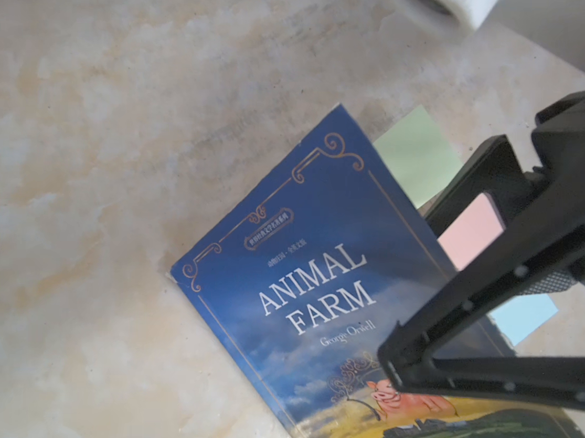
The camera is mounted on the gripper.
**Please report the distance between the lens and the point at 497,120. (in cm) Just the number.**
30.2

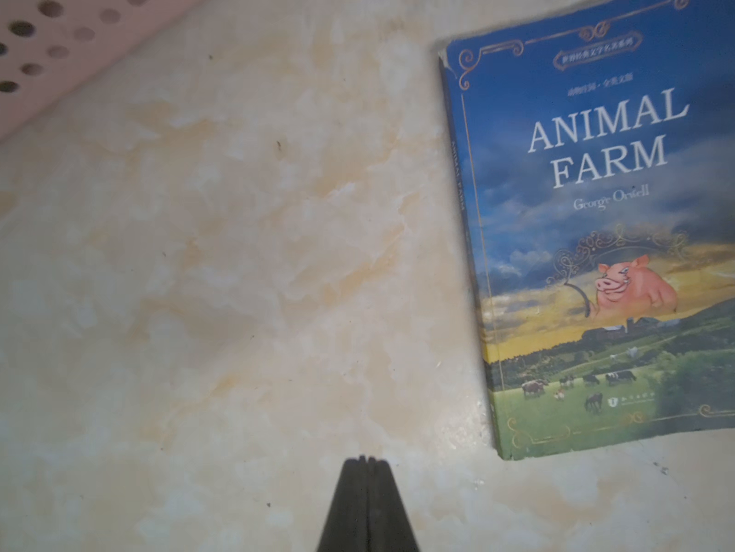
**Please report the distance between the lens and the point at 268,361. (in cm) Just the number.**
17.3

